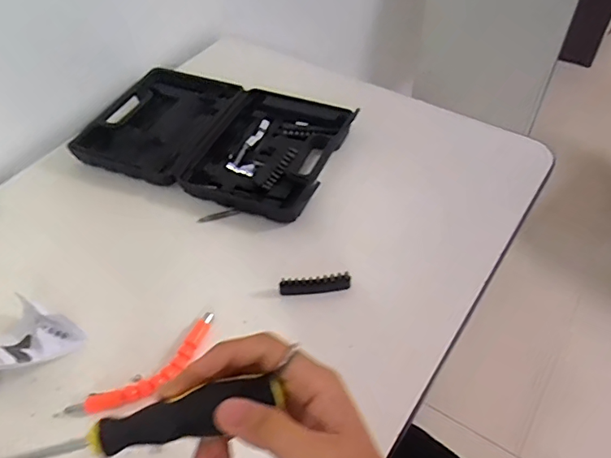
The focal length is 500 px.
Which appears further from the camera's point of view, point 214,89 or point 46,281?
point 214,89

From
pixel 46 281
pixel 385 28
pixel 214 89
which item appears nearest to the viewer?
pixel 46 281

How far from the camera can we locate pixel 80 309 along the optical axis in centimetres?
53.2

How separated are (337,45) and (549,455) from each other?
158.0cm

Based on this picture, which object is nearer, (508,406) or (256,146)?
(256,146)

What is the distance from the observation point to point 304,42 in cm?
155.3

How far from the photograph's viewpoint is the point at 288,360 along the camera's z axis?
0.290 m

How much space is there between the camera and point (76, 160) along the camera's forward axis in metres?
0.673

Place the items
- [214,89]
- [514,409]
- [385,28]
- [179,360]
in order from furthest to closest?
[514,409] → [385,28] → [214,89] → [179,360]

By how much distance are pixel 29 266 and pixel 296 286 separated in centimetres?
31.1

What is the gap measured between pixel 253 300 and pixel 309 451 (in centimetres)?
27.6

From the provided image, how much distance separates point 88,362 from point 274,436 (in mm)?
303

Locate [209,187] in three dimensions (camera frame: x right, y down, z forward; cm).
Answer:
(-11.8, -5.0, 60.7)

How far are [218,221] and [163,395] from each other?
326 millimetres

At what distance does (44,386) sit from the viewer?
1.571ft

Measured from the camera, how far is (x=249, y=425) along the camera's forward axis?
0.857 feet

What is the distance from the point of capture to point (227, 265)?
561 mm

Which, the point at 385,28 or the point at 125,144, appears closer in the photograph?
the point at 125,144

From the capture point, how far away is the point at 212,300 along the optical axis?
1.731 ft

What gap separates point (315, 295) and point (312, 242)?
0.217ft

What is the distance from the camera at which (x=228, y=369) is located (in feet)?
0.949

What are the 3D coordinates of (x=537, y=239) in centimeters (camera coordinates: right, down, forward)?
(81.6, 3.6, 173.4)

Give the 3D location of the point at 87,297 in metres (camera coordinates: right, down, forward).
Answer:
(-0.239, 0.075, 0.545)
